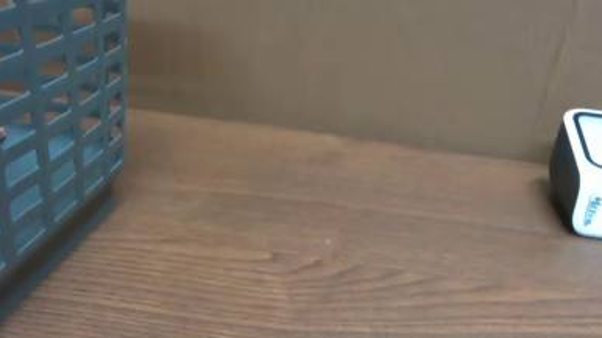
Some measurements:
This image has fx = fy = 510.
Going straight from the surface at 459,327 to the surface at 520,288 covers 3.0in.
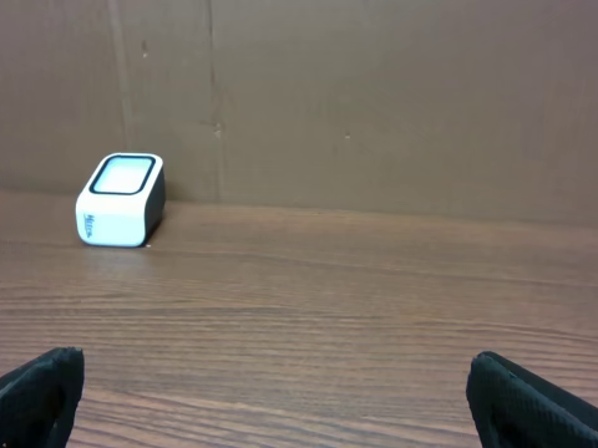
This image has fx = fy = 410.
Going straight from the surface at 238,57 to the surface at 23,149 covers 15.6in.
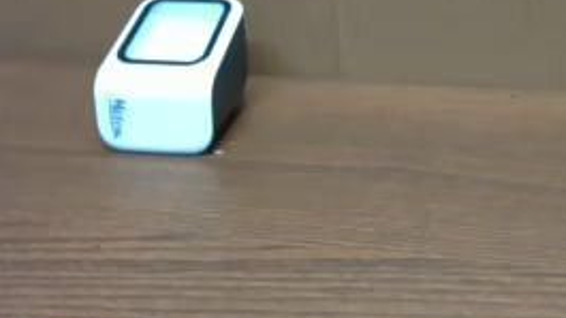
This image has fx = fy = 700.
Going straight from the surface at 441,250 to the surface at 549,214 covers 3.2in.
